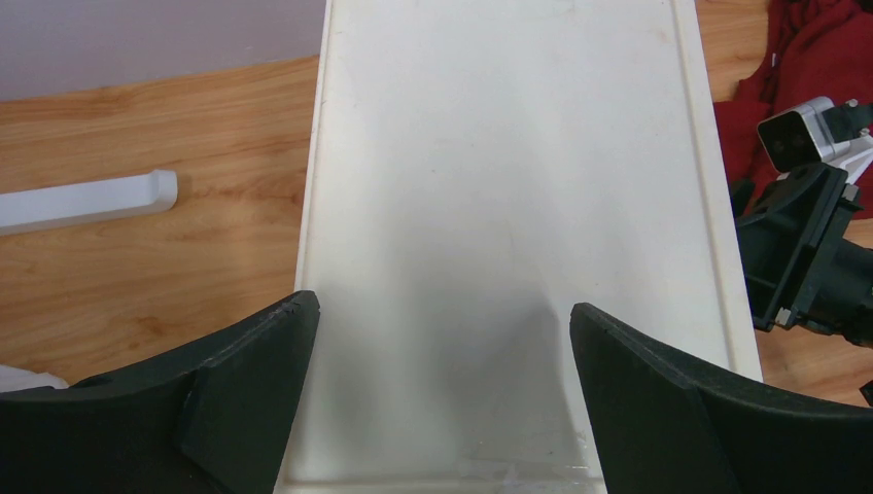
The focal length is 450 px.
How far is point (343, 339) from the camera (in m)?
0.159
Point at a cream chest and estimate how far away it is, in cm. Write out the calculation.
Position in the image: (515, 185)
Edges: (300, 246), (736, 246)
Span in pixels = 736 − 300 = 436 px
Real span ≈ 17.2 cm
Distance = focal length × real span ÷ span in pixels = 450 × 17.2 ÷ 436 = 17.8 cm
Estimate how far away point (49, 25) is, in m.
0.350
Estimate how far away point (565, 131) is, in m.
0.187
